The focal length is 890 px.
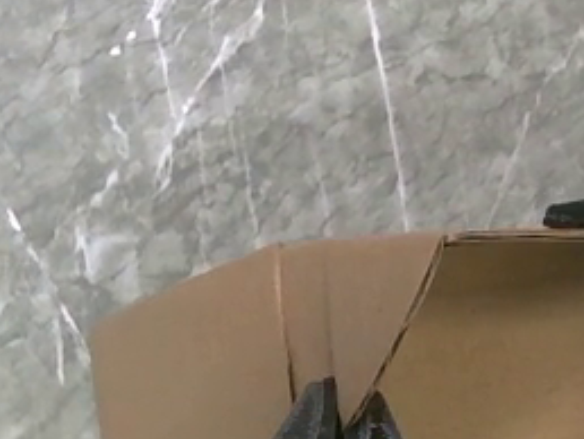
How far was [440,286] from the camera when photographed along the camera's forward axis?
173 millimetres

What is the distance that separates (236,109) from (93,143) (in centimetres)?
6.4

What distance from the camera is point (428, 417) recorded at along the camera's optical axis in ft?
0.56

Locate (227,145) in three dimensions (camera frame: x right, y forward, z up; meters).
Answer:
(-0.026, 0.385, 0.030)

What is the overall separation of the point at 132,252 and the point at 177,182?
0.118 ft

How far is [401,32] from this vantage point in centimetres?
44.1

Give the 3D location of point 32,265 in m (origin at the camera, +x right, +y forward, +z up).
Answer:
(-0.095, 0.339, -0.018)

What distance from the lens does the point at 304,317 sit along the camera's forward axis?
173 mm

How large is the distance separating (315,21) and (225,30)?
4.6cm

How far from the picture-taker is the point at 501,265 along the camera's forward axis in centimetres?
17.8

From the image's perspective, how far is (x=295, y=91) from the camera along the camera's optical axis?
40.7cm

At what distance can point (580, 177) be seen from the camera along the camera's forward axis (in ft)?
1.50

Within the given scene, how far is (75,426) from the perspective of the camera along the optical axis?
0.33m

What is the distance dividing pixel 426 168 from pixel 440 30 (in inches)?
3.06

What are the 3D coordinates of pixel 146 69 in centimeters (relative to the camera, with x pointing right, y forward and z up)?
(-5.9, 38.3, 6.1)

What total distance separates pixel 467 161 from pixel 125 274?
6.98 inches

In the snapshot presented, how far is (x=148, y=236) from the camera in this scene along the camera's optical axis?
360 mm
